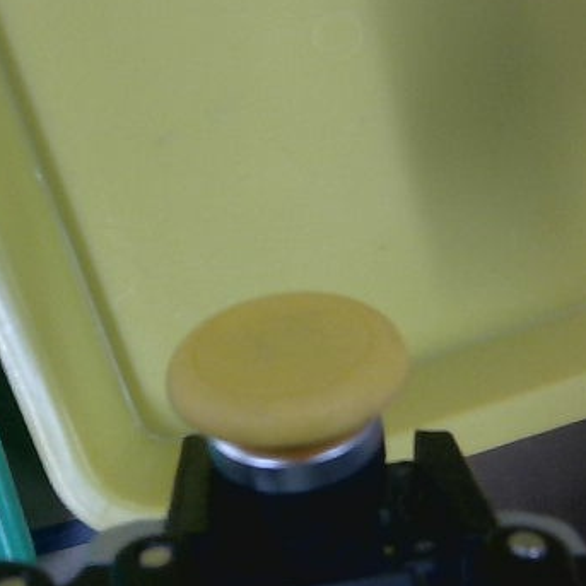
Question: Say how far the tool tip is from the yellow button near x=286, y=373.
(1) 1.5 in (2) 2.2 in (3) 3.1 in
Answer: (1)

